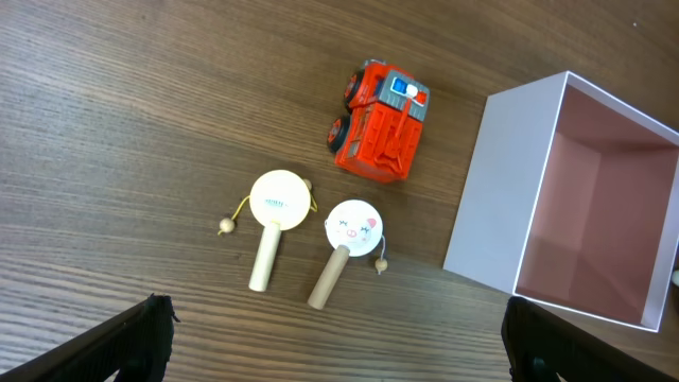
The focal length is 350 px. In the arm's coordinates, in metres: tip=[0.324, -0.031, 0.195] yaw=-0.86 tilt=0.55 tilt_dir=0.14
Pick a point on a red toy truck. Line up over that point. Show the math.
Red toy truck: at (373, 137)
Going straight down, the gripper lands at: (263, 230)
Error right in the image ≈ 0.073 m
Error up in the image ≈ 0.073 m
Image right, in the arm's axes = (cos(yaw), sin(yaw)) = (cos(-0.86), sin(-0.86)) = (0.652, -0.758)
Image up, in the arm's axes = (-sin(yaw), cos(yaw)) = (0.758, 0.652)
Move = error right × image right + error up × image up = 0.073 × (0.652, -0.758) + 0.073 × (0.758, 0.652) = (0.103, -0.008) m
Goal = tip + move = (0.324, -0.031) + (0.103, -0.008) = (0.427, -0.039) m
Length of the move = √(0.103² + (-0.008)²) = 0.103 m
Lined up before the move (within 0.02 m)? 0.103 ≥ 0.02, so no
